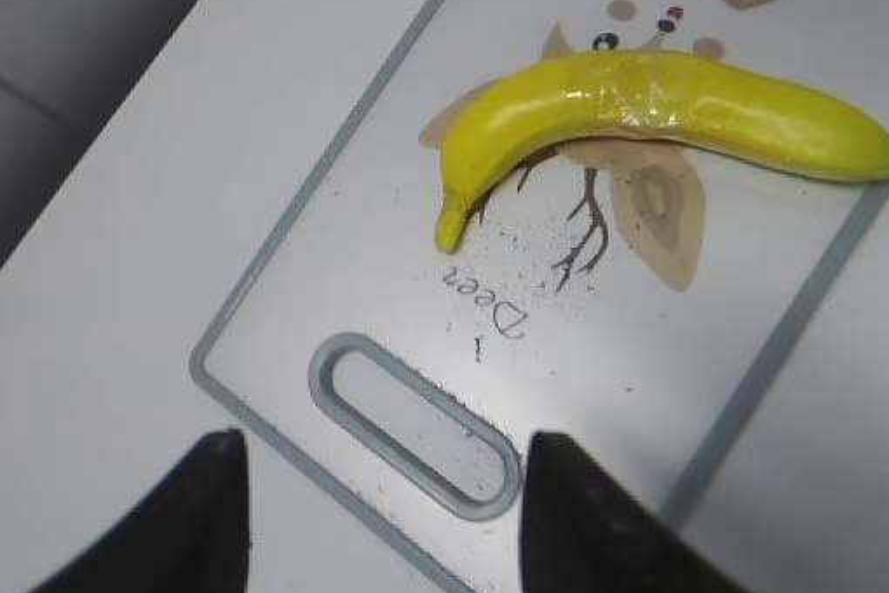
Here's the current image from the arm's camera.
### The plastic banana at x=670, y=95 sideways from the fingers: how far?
right: 11.8 centimeters

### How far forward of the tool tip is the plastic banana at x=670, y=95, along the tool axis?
approx. 24.8 centimeters

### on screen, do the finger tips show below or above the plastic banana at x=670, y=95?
below

